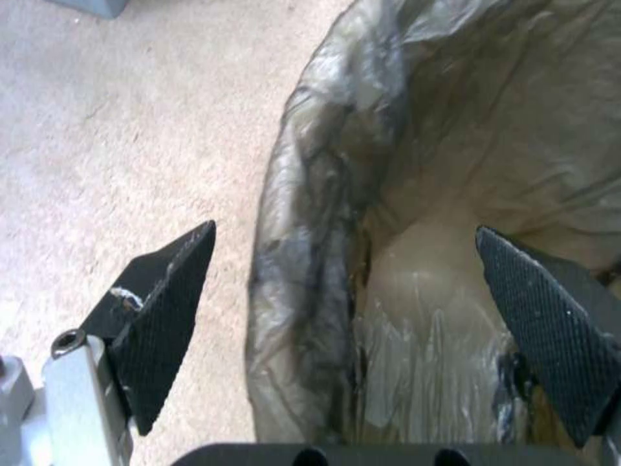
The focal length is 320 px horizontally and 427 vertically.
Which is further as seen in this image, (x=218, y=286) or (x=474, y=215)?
(x=218, y=286)

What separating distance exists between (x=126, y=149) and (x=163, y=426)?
25.1 cm

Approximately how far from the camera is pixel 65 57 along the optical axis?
439 millimetres

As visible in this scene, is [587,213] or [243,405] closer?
[587,213]

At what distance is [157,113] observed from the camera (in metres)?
0.409

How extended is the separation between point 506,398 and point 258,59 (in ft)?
1.375

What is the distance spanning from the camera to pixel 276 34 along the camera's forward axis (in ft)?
1.514

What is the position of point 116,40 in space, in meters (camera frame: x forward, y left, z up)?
(0.455, 0.281, 0.213)

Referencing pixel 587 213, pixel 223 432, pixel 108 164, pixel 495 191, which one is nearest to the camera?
pixel 587 213

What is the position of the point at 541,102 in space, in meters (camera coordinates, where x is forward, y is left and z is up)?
(0.195, -0.140, 0.062)

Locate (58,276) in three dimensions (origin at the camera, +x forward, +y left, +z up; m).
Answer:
(0.333, 0.267, -0.031)

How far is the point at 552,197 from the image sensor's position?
228 mm

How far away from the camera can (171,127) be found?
0.402m

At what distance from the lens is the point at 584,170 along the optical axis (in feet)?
0.679

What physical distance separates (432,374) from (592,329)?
25.1cm

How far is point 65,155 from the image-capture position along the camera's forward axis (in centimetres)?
38.5

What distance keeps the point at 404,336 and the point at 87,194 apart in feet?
1.221

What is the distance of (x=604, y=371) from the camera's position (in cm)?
7.0

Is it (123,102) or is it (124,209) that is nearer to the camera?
(124,209)

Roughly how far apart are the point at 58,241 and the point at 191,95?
0.658 ft

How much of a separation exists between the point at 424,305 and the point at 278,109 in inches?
10.07

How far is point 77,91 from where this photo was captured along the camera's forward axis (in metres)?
0.419

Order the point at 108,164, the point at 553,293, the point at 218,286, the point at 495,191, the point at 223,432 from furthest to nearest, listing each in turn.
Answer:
the point at 108,164, the point at 218,286, the point at 223,432, the point at 495,191, the point at 553,293
